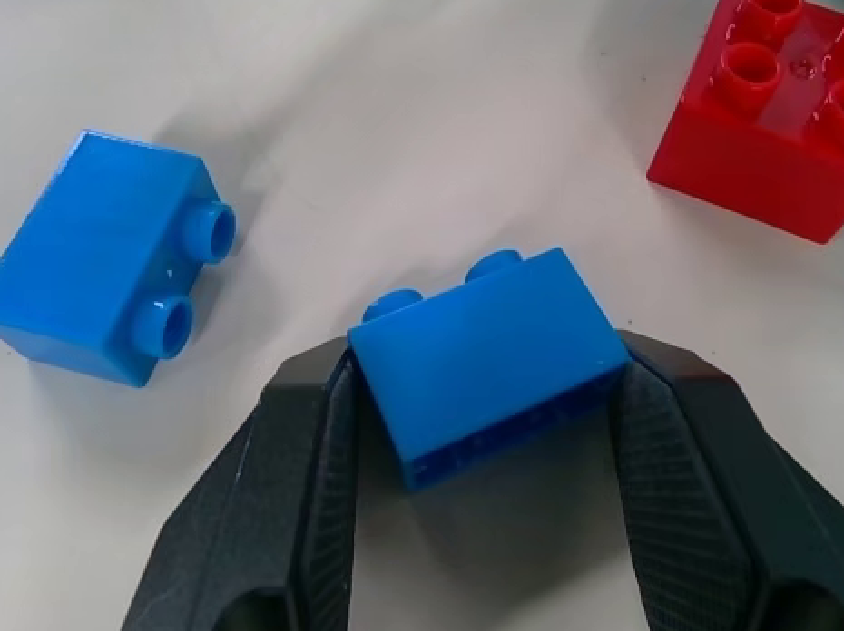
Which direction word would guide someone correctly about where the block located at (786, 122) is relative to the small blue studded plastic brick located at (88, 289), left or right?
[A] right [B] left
[A] right
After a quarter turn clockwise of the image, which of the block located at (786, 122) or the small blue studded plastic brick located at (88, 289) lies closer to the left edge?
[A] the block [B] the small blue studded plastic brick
[B] the small blue studded plastic brick
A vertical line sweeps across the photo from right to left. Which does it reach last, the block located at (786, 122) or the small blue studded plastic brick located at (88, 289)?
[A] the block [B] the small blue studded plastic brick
[B] the small blue studded plastic brick
